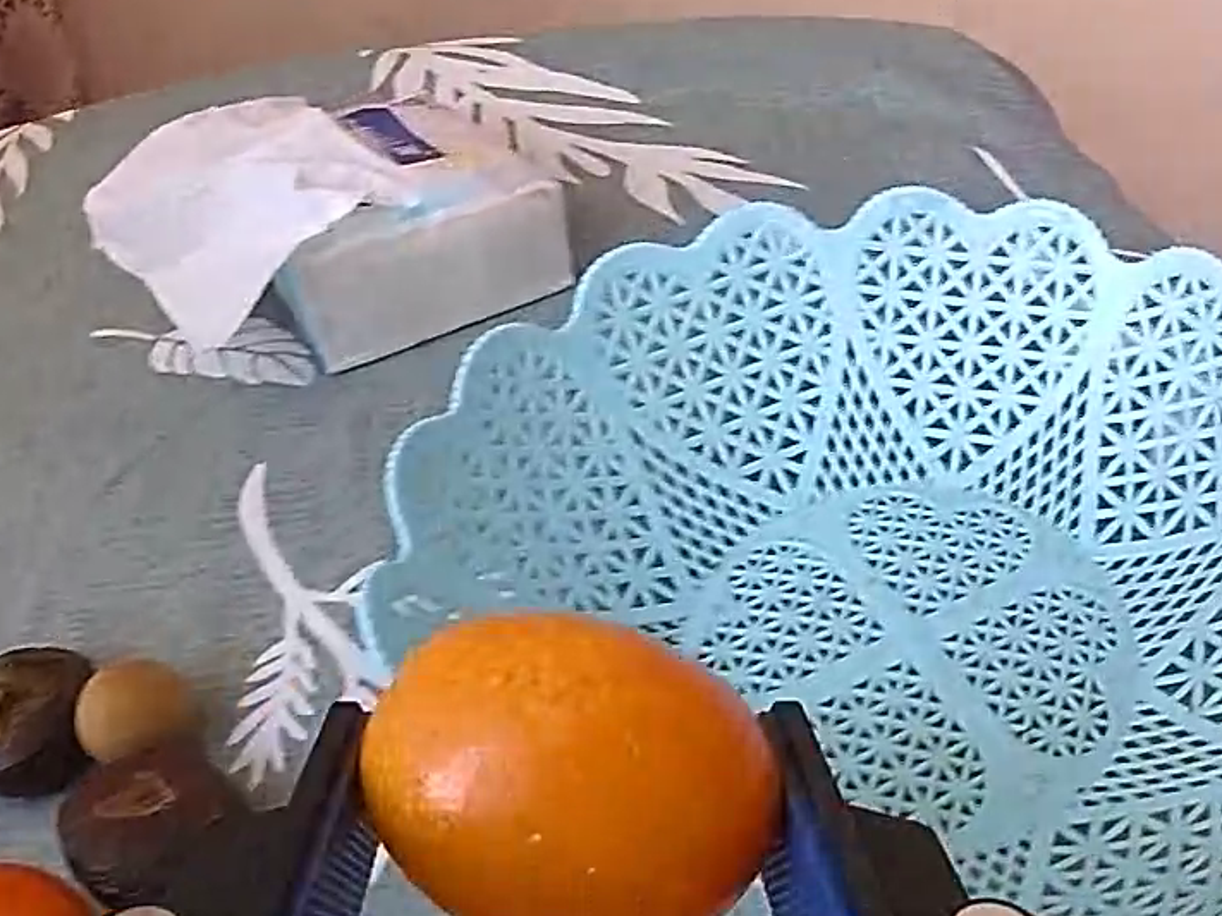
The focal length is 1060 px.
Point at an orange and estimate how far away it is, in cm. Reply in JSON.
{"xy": [573, 787], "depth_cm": 9.8}
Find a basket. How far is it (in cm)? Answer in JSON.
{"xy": [1069, 547], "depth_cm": 23.6}
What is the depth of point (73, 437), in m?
0.332
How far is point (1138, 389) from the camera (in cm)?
23.5
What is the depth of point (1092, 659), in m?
0.212
